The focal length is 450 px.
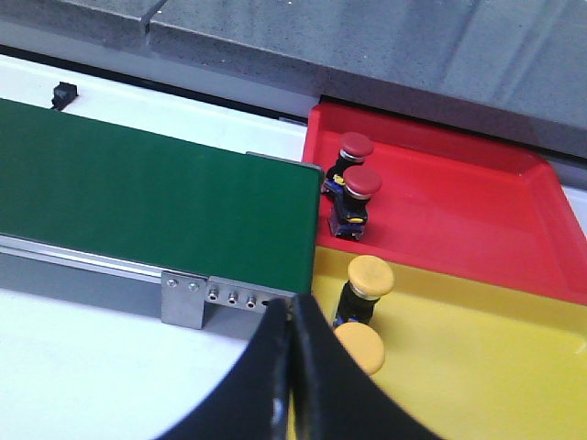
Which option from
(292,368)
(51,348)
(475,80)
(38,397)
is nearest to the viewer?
(292,368)

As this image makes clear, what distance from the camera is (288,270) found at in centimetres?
34.8

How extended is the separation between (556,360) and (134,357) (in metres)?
0.371

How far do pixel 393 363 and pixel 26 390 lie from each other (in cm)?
28.1

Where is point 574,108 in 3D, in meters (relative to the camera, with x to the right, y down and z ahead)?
(0.368, -0.131, 0.591)

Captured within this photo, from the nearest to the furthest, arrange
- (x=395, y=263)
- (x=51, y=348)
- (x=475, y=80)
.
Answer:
(x=51, y=348) → (x=395, y=263) → (x=475, y=80)

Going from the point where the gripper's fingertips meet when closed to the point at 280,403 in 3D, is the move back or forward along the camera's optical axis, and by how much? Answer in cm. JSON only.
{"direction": "back", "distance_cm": 4.5}

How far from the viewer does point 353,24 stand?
64.9cm

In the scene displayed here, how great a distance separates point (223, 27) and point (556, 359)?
0.506 meters

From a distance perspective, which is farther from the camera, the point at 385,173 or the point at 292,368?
the point at 385,173

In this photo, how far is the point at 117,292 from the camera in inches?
15.19

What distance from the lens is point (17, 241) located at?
32.4 cm

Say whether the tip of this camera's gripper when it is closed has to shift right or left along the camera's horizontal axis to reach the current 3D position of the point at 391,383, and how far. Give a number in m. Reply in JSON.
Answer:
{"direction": "right", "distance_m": 0.080}

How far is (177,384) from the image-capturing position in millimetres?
342

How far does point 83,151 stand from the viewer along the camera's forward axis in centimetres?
39.5

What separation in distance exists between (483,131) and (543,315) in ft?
0.804

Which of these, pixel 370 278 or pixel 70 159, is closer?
pixel 370 278

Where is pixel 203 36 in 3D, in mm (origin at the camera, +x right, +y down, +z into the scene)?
(-103, -205, 536)

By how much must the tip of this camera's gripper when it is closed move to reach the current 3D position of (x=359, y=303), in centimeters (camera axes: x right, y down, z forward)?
(5.2, 4.3, 24.4)

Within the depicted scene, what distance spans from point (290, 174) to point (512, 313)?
0.253 metres

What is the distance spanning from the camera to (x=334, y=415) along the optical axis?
6.6 centimetres

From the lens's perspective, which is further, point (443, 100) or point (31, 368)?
point (443, 100)

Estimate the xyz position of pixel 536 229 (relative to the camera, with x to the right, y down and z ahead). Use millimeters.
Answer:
(295, 24, 547)

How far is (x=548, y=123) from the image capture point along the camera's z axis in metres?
0.557

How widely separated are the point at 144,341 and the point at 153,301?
37 mm

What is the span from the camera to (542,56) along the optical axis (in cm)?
70.4

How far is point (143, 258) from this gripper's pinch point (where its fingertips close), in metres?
0.241
